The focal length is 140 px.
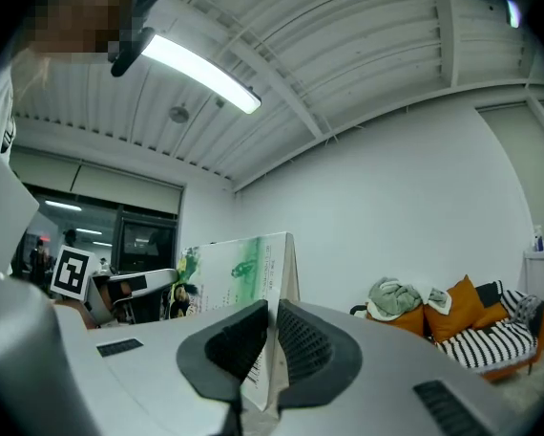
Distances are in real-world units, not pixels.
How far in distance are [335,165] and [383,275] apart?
1414mm

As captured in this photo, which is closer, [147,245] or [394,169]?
[394,169]

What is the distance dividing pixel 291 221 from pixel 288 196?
39.6 centimetres

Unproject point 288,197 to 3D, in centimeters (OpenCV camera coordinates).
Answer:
(25.2, -31.2, 215.8)

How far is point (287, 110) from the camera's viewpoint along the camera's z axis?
157.8 centimetres

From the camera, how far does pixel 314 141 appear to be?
1819 millimetres

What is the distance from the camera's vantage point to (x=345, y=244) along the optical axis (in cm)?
148.1

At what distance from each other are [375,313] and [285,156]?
2193 millimetres

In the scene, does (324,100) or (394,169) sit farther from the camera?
(324,100)

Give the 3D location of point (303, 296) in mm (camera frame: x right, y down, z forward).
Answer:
(401, 1006, 1660)

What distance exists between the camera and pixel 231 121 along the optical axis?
65.47 inches

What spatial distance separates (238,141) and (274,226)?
1.393m

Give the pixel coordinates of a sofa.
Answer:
[485,336]

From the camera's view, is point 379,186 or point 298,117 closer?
point 379,186

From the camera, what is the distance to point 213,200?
100.94 inches

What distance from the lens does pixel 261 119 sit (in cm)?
167.7

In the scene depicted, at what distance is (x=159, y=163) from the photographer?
1.899 meters

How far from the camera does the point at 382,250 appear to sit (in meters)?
1.217
